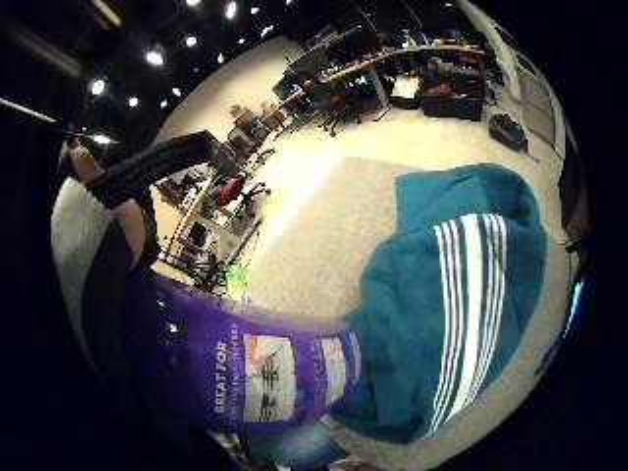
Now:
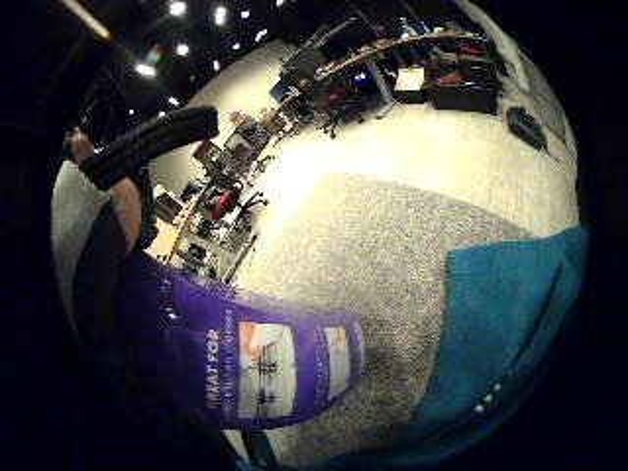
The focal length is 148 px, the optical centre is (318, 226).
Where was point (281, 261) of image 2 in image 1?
[326, 195]
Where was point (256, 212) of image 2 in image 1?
[259, 200]
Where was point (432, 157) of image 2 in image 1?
[417, 157]
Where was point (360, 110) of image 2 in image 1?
[358, 112]
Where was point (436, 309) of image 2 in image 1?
[392, 193]
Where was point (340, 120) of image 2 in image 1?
[339, 120]
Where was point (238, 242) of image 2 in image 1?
[241, 227]
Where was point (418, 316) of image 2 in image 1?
[387, 196]
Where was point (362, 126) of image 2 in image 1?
[359, 127]
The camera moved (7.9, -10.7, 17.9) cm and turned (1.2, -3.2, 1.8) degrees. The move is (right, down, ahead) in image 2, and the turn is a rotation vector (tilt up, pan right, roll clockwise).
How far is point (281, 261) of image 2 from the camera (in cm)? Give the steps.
Match in image 1: (326, 195)
Lens distortion: small
With the camera's turn undone = (326, 195) rotated by (-1.2, 3.2, -1.8) degrees = (333, 198)
Parallax in y = 198 - 261 = -63 px
Pixels from centre = 198 - 226 = -28 px
Depth = (focal length * move down - pixels from centre * move ahead) / parallax = (148 * (-10.7) - (-28) * 17.9) / (-63) = (-1583.6 - (-501.2)) / (-63) = -1082.4 / (-63) = 17.2 cm
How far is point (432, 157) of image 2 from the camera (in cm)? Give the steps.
Match in image 1: (417, 157)
Lens distortion: too large to triangulate
Depth ~ 70.0 cm
